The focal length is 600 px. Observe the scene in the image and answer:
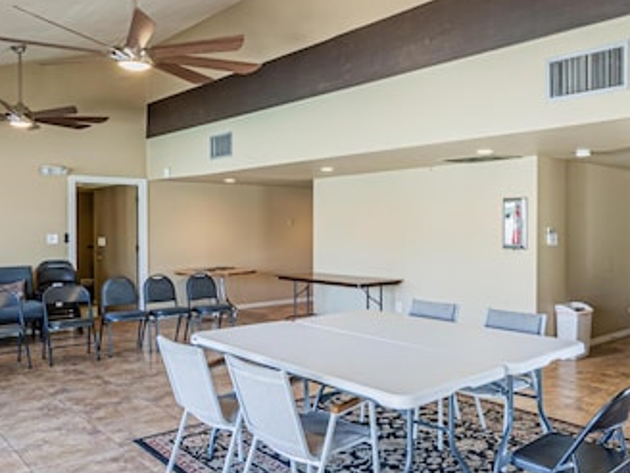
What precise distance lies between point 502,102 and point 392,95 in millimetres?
1188

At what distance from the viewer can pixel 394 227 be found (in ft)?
24.5

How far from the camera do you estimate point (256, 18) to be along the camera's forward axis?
6.71 m

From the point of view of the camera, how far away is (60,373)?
5831 millimetres

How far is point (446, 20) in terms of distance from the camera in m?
4.71

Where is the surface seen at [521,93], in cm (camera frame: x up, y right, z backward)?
(104, 151, -423)

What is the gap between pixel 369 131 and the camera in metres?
5.51

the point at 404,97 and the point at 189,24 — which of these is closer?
the point at 404,97

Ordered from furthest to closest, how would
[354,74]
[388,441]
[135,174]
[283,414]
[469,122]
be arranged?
1. [135,174]
2. [354,74]
3. [469,122]
4. [388,441]
5. [283,414]

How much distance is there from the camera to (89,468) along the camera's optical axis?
3.58 m

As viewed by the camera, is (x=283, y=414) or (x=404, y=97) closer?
(x=283, y=414)

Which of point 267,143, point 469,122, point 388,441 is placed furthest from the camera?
point 267,143

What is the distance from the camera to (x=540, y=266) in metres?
5.85

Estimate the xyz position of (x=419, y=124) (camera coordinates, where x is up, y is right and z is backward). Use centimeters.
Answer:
(96, 90, -504)

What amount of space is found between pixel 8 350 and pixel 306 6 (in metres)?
4.94

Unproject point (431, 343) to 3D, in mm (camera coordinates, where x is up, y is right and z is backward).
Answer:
(-590, 654, -3296)

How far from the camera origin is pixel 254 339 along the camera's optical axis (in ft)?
11.7

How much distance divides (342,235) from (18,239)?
419 centimetres

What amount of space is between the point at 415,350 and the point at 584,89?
2141mm

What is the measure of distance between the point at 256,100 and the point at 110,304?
2833 mm

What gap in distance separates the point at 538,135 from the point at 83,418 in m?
3.96

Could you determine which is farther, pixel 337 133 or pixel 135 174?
pixel 135 174

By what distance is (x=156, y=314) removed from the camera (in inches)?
254
